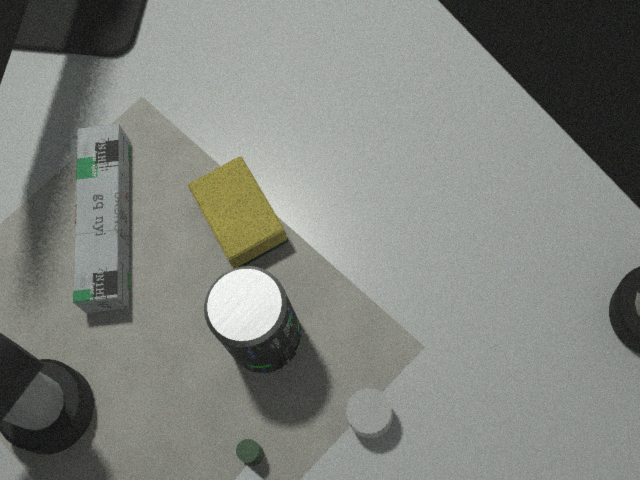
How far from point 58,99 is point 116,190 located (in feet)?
0.555

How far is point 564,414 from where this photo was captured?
2.669 feet

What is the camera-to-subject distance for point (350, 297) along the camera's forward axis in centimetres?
87.7

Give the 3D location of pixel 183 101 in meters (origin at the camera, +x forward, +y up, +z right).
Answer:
(0.984, 0.155, -0.153)

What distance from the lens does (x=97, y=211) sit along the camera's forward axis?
90.2 cm

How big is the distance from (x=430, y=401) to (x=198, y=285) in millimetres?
262

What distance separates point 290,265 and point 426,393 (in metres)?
0.188

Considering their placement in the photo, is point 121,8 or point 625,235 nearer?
point 625,235

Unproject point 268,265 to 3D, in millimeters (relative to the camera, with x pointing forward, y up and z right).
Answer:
(900, -26, -53)

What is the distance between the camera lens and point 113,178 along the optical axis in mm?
914

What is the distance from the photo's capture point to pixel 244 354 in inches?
31.02

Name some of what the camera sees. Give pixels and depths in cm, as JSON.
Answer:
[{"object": "cylinder", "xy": [249, 452], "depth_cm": 80.6}, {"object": "cap", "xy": [369, 413], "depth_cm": 80.5}]

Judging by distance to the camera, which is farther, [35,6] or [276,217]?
[35,6]

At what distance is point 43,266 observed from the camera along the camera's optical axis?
928mm

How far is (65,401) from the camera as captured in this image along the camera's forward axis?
0.834 meters

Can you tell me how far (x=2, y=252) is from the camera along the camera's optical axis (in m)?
0.939

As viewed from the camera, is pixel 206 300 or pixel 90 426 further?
pixel 90 426

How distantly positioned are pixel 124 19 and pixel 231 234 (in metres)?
0.320
